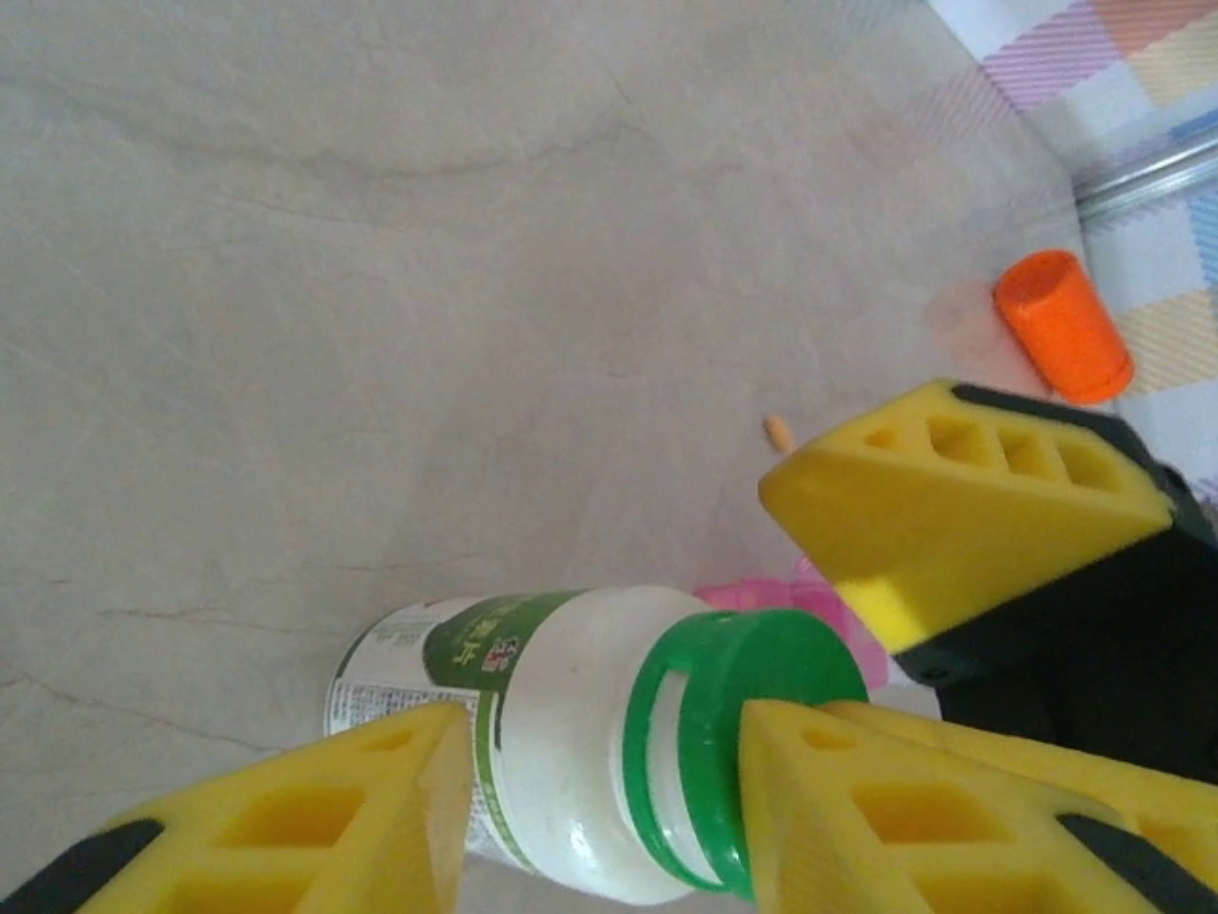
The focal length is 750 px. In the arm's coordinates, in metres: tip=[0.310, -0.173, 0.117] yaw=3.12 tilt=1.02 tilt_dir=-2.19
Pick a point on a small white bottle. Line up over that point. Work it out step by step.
Small white bottle: pixel (573, 732)
Going straight down, the gripper lands at: (295, 731)
Offset right in the picture ≈ 0.012 m
Offset up in the picture ≈ 0.000 m
Picture right, in the arm's axes = (cos(yaw), sin(yaw)) = (cos(3.12), sin(3.12)) = (-1.000, 0.022)
Picture up, in the arm's axes = (-sin(yaw), cos(yaw)) = (-0.022, -1.000)
Move = offset right × picture right + offset up × picture up = 0.012 × (-1.000, 0.022) + 0.000 × (-0.022, -1.000) = (-0.012, 0.000) m
Goal = tip + move = (0.310, -0.173) + (-0.012, 0.000) = (0.298, -0.173) m
Distance to move = √((-0.012)² + 0.000²) = 0.012 m
Lined up already (within 0.02 m)? 0.012 < 0.02, so yes
